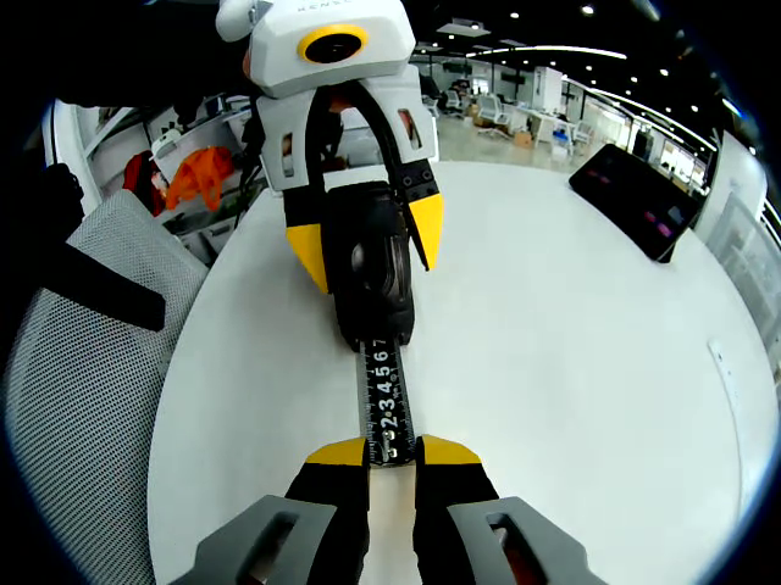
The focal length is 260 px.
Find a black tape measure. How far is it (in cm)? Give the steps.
Location: (386, 407)
Edge pixels: (364, 406), (406, 399)
Size in the image = sqrt((406 - 364)**2 + (406 - 399)**2) = 43 px
Physical size ~ 2.2 cm
Depth = focal length * physical size / size in the image = 260 * 2.2 / 43 = 13.3 cm
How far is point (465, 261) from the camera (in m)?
0.221
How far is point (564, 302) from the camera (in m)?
0.184
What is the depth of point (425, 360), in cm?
16.2
